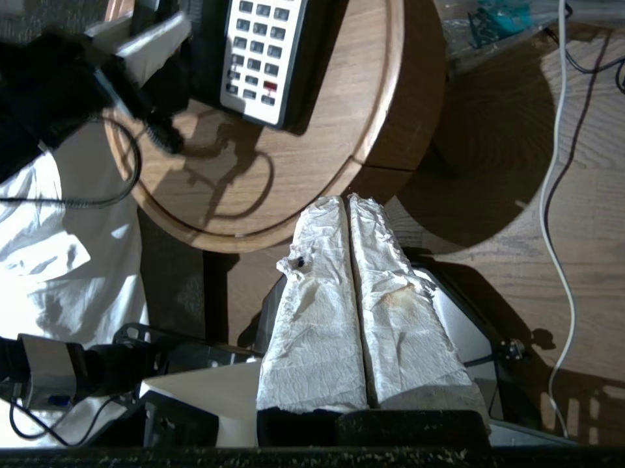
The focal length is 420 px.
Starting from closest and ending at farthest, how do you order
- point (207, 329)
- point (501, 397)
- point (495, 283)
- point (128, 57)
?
point (128, 57)
point (501, 397)
point (495, 283)
point (207, 329)

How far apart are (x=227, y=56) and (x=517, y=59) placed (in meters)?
0.696

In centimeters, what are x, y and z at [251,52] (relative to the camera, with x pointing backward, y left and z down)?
(-37.1, 5.4, -16.2)

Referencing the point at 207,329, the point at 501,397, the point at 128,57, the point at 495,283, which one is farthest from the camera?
the point at 207,329

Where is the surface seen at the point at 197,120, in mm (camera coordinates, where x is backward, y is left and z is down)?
(-462, 127, -126)

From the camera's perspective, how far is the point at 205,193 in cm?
46.9

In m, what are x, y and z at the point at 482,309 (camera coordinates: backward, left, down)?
(-0.898, -0.363, 0.161)

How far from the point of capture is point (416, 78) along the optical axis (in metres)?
0.367

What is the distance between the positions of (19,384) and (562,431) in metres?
0.952

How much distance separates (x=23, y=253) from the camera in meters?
0.705

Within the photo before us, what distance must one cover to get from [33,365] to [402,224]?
745mm

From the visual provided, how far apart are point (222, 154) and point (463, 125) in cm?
63.1

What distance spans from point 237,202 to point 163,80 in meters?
0.138

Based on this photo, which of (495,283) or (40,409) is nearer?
(40,409)

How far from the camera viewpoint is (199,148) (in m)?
0.466

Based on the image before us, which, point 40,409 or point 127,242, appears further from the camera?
point 127,242

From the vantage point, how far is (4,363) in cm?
48.4

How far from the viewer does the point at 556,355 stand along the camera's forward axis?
0.837 m

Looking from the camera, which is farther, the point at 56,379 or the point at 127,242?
the point at 127,242

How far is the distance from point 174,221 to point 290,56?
244 millimetres

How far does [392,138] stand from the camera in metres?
0.381

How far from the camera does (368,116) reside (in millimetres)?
362

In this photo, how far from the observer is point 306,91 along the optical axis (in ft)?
1.263
